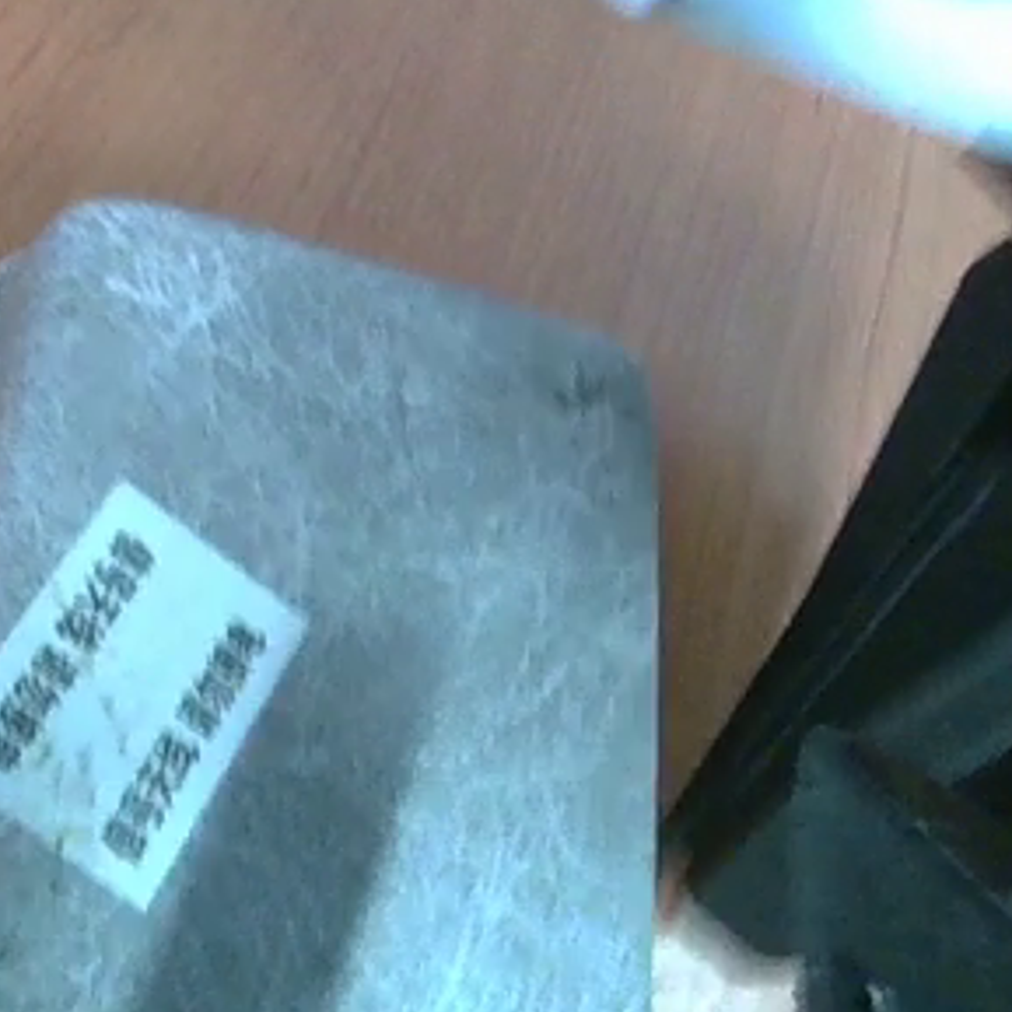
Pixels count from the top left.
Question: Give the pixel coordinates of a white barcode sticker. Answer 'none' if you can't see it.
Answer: 127,688

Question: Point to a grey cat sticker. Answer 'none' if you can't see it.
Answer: none

